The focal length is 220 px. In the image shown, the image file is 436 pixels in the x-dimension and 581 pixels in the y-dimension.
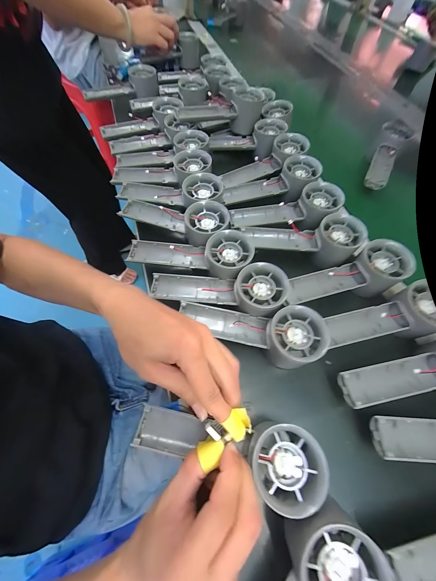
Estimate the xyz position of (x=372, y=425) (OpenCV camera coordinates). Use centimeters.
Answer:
(15.1, 13.1, 21.5)

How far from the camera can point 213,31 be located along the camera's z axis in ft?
2.54

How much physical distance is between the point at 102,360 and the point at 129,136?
0.41m

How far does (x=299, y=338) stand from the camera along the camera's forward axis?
22.9 centimetres

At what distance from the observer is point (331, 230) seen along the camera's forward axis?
0.30 m

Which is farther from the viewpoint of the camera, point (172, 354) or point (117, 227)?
point (117, 227)

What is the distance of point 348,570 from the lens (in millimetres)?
152

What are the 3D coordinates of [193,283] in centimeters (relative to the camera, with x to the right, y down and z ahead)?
(-3.1, -0.8, 28.0)

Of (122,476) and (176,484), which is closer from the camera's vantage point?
(176,484)

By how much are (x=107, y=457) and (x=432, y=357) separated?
424mm

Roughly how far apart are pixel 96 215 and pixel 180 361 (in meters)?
0.78

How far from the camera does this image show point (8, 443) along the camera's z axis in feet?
0.78

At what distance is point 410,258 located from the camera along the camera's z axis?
0.26m

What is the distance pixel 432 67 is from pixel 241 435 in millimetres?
1066

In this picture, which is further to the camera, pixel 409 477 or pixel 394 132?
pixel 394 132

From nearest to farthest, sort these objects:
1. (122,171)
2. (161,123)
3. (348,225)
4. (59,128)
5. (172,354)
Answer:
(172,354) → (348,225) → (122,171) → (161,123) → (59,128)

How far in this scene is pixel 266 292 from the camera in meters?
0.25

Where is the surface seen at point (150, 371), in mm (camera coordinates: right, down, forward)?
(-55, 66, 179)

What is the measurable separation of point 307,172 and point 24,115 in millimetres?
734

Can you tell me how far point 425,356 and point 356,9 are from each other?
139.0cm

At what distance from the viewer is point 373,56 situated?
0.98 m

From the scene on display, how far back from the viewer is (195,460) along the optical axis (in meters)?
0.17

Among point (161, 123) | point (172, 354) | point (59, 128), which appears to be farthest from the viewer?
point (59, 128)
